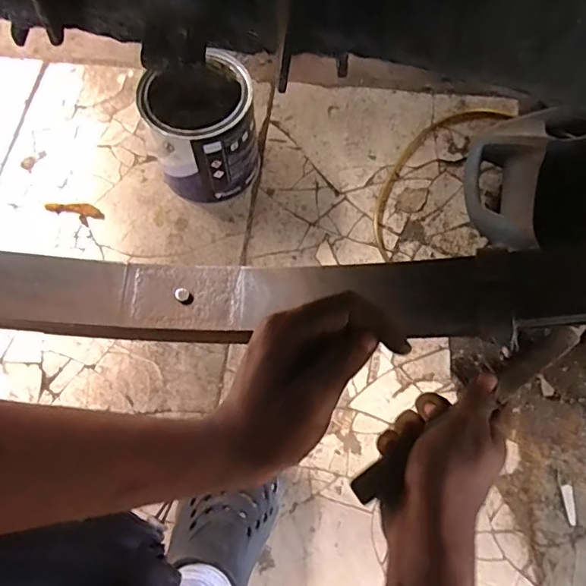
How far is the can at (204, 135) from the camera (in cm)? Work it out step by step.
Edges: (209, 48), (209, 203)
Actual span ≈ 22.3 cm
Span in pixels = 203 - 48 = 155 px
Focal length ≈ 520 px
Depth = focal length · actual span / span in pixels = 520 · 22.3 / 155 = 74.8 cm
